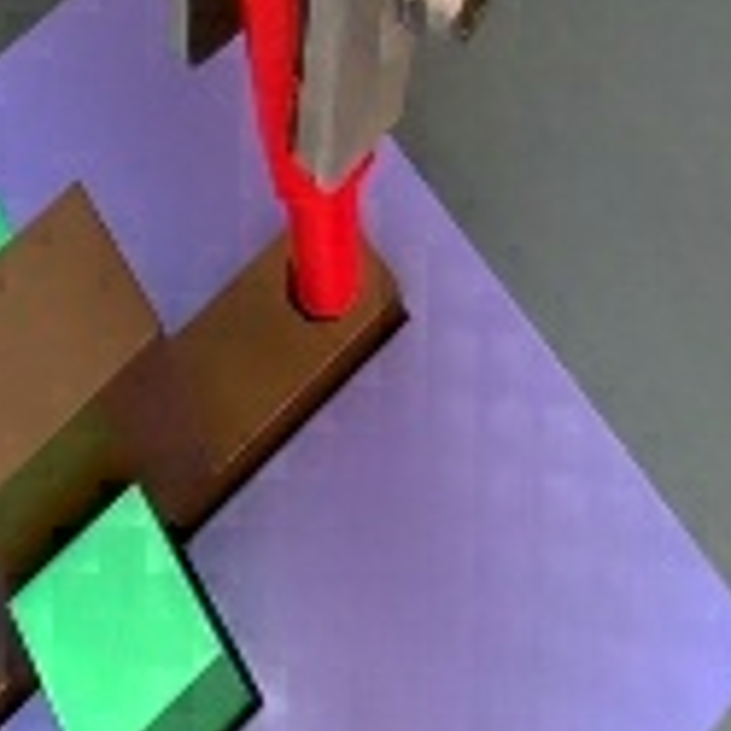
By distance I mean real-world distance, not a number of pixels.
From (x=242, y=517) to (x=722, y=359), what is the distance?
161 millimetres

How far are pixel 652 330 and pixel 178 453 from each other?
0.562ft

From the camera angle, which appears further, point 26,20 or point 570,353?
point 26,20

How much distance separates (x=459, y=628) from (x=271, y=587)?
1.76 inches

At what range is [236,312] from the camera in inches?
9.30

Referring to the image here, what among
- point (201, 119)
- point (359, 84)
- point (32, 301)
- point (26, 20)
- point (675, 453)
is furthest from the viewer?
point (26, 20)

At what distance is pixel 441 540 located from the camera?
23.2 cm

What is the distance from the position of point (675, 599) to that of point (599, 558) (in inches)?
0.69

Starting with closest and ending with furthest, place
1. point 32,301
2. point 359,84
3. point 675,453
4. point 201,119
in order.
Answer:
point 359,84
point 32,301
point 201,119
point 675,453

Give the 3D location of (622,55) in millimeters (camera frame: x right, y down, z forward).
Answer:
(90, -83, 335)

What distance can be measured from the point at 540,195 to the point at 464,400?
98 millimetres

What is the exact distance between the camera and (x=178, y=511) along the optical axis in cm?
21.9

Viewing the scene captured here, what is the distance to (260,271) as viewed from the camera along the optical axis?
9.43 inches

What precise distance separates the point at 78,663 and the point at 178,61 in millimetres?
151

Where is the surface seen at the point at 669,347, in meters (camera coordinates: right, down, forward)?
(0.094, -0.005, 0.305)

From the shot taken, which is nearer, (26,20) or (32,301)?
(32,301)

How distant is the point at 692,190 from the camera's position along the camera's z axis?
1.054ft

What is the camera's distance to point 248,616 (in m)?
0.23

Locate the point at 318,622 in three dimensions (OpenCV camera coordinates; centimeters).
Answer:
(-1.2, 4.6, 22.6)

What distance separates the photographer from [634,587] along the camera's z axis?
23.0cm

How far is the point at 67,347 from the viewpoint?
157 millimetres

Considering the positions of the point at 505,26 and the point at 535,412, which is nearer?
the point at 535,412

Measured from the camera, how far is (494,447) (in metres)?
0.24
